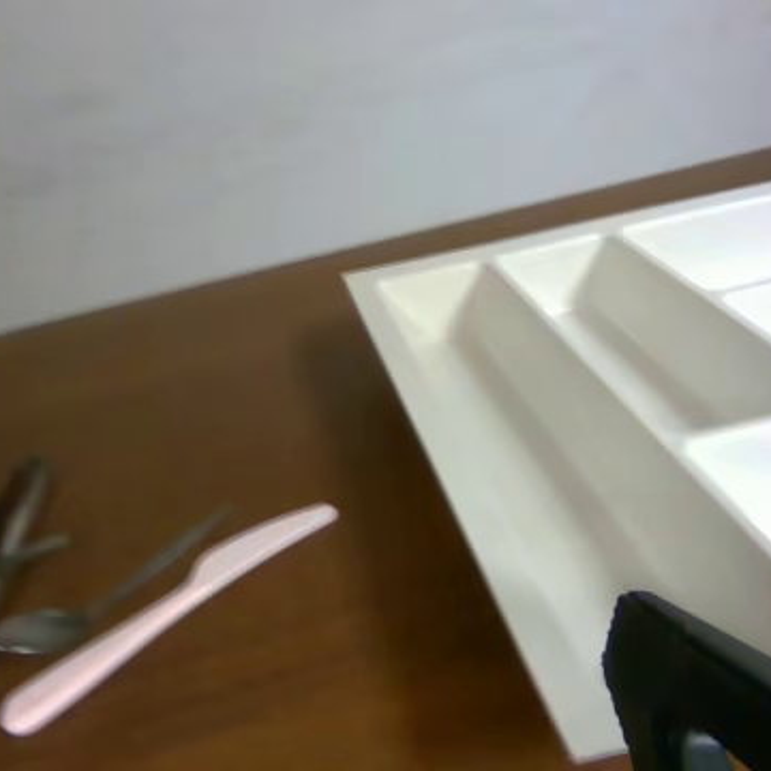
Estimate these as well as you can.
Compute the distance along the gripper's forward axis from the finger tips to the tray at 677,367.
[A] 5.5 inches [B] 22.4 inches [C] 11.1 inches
[C] 11.1 inches
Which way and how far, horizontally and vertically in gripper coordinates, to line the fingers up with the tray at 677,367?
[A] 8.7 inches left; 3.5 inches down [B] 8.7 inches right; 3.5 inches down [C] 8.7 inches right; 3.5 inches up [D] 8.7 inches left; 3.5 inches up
[B] 8.7 inches right; 3.5 inches down
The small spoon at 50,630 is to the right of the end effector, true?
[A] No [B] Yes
[A] No
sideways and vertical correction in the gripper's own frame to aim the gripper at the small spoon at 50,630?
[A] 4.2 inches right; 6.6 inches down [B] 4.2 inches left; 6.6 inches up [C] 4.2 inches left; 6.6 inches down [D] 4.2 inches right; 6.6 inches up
[C] 4.2 inches left; 6.6 inches down
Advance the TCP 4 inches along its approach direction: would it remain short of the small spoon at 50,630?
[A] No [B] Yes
[B] Yes
